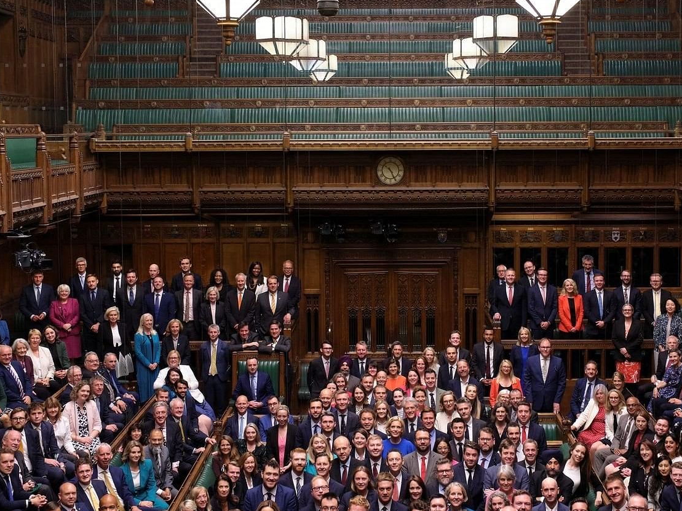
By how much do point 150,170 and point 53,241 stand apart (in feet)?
6.40

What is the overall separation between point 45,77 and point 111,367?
8472mm

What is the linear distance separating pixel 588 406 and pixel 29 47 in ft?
40.9

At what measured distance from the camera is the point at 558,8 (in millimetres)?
11143

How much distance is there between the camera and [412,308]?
752 inches

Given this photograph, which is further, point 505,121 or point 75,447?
point 505,121

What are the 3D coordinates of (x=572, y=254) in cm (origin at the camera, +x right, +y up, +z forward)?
(366, 2, 1865)

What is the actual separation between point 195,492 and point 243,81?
42.2ft

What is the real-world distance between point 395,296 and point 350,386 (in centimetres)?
625

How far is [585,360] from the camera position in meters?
16.1

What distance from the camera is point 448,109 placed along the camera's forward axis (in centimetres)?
1990

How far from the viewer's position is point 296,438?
12.0 meters

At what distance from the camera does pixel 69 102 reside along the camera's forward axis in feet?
69.1

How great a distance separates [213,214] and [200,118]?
6.69 ft

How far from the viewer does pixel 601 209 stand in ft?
60.5

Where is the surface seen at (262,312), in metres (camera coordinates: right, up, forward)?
(-1.05, -0.77, 16.28)

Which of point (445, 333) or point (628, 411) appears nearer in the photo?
point (628, 411)

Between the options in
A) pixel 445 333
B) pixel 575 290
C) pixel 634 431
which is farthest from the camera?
pixel 445 333

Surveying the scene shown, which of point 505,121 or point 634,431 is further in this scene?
point 505,121

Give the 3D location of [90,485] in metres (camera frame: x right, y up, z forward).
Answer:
(-1.92, -1.77, 9.33)

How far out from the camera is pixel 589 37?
20.9 metres

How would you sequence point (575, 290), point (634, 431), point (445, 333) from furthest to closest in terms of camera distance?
point (445, 333) → point (575, 290) → point (634, 431)

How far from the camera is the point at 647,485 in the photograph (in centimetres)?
1016
